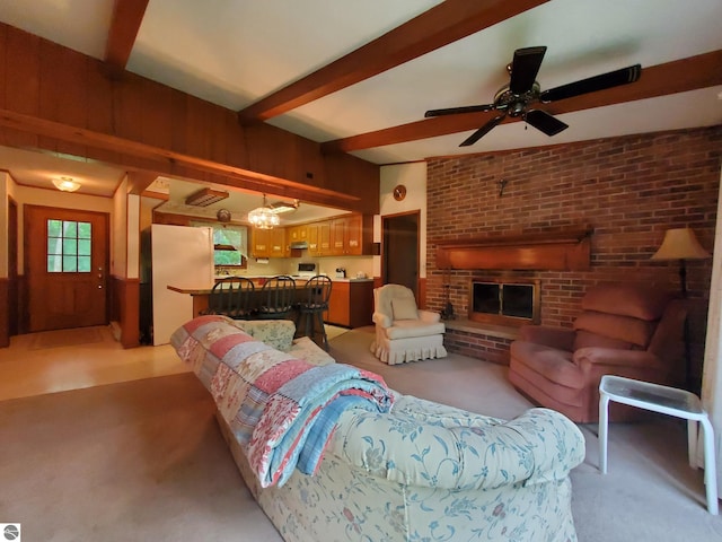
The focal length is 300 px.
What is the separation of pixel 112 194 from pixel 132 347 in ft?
10.1

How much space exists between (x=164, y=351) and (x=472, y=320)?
4.21m

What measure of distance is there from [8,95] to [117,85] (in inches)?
26.9

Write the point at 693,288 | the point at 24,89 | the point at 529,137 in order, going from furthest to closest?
1. the point at 529,137
2. the point at 693,288
3. the point at 24,89

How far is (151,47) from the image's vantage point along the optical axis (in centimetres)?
224

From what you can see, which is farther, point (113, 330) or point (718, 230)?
point (113, 330)

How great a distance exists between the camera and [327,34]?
80.9 inches

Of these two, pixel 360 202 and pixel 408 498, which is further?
pixel 360 202

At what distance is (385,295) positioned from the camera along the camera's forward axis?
13.4ft

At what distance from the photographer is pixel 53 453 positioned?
1894 mm

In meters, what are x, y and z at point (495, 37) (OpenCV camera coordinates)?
(0.87, -1.51, 1.96)

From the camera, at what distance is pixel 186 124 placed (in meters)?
2.91

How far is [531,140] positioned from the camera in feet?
11.3

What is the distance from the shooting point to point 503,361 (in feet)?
12.0

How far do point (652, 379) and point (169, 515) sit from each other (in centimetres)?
316

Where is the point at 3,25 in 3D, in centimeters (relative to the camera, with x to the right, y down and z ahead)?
(-240, -165, 204)

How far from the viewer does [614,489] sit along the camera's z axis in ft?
5.42

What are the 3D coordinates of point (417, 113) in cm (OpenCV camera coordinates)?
(58, -160, 308)

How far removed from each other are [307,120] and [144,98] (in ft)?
4.92

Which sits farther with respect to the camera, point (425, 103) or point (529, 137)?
point (529, 137)

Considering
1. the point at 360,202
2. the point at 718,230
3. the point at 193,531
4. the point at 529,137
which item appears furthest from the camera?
the point at 360,202

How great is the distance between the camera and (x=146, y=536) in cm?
133

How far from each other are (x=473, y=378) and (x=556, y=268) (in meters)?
1.55
